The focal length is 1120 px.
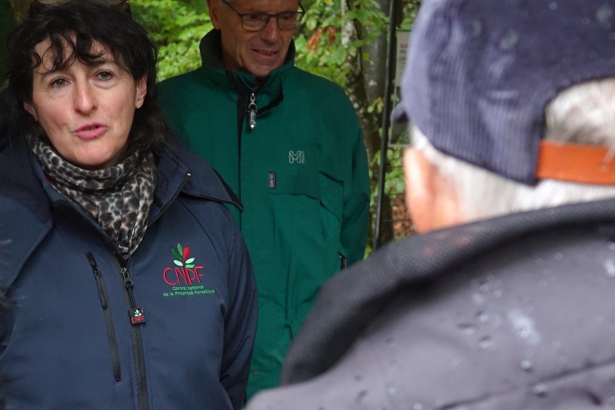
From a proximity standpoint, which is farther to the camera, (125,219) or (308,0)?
(308,0)

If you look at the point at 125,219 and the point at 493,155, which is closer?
the point at 493,155

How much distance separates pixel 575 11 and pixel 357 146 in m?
3.04

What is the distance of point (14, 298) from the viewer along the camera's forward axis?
205 centimetres

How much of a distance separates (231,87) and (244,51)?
0.45ft

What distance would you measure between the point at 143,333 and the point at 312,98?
5.91ft

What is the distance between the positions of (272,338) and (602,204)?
8.59 feet

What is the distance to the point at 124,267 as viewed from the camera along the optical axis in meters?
2.20

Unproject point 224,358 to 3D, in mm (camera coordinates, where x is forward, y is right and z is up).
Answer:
(2433, -181, -334)

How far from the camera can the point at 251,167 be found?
3588 millimetres

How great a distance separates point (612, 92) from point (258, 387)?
2563 mm

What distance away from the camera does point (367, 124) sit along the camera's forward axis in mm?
10069

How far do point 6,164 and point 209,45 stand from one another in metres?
1.59

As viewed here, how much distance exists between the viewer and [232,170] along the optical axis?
3587 millimetres

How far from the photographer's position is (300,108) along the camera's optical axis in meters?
3.74

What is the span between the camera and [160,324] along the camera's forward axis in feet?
7.11

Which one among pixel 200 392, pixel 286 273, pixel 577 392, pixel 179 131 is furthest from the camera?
pixel 286 273

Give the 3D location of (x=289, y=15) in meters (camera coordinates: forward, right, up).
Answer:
(3.83, -0.06, 0.65)

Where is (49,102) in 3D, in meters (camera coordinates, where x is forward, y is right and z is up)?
(2.37, -0.56, 0.22)

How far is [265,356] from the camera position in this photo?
11.0 feet

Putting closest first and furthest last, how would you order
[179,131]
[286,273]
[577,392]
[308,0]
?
[577,392] < [179,131] < [286,273] < [308,0]

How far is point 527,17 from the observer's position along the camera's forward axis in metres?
0.85
